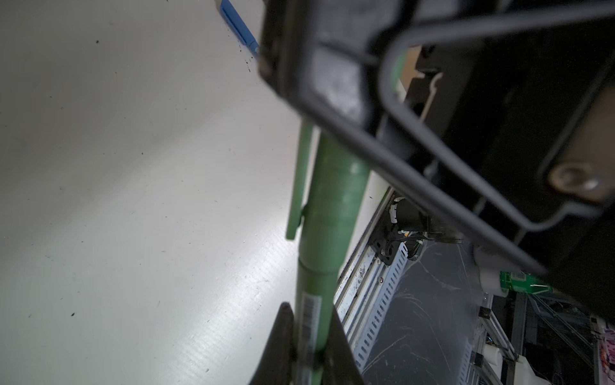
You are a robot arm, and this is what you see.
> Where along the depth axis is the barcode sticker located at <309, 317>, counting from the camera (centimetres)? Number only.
6.4
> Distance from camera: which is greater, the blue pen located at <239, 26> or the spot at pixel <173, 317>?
blue pen located at <239, 26>
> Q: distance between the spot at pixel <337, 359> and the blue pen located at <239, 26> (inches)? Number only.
14.2
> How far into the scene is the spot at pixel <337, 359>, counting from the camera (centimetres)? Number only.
6.3
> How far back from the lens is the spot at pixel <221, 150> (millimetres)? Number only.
274
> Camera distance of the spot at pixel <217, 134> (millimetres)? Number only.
273
